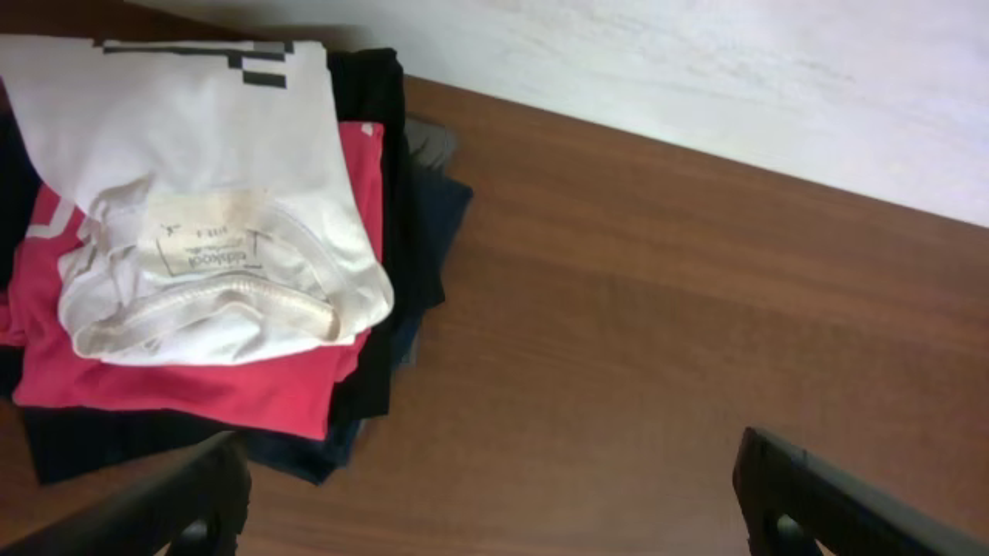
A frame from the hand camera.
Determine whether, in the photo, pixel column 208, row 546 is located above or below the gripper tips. below
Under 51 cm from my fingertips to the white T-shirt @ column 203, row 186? yes
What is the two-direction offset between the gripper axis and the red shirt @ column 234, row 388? left 16.9 cm, then down 13.2 cm
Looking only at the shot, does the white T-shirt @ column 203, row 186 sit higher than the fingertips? yes
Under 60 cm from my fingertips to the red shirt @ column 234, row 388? yes
